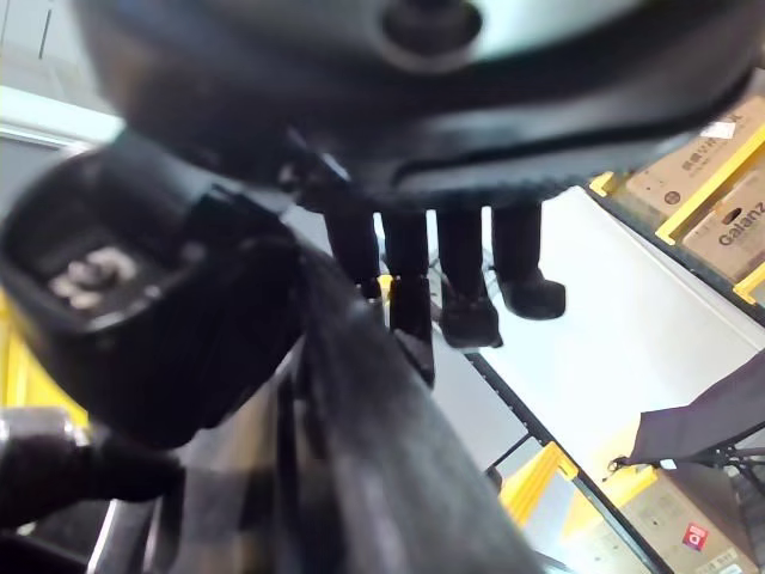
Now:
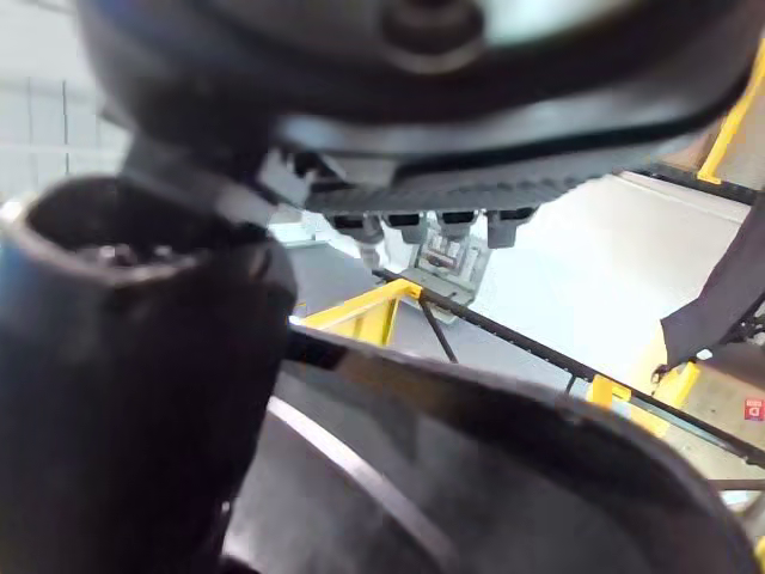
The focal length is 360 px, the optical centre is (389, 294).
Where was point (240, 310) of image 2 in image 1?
moved
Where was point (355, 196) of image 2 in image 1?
on the gripper
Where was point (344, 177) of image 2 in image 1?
on the gripper
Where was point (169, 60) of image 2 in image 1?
on the gripper
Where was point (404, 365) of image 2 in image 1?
moved
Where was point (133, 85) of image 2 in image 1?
on the gripper
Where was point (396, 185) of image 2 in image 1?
on the gripper
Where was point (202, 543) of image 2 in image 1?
on the gripper
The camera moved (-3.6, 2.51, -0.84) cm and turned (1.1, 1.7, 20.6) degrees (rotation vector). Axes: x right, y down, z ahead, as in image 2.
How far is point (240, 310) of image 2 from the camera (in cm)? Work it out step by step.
Match in image 1: it moved, so can't triangulate
Depth by eye ≈ 6.2 cm
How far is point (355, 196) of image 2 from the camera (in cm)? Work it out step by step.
Match in image 1: it moves with the camera, so can't triangulate
Depth by eye ≈ 7.9 cm
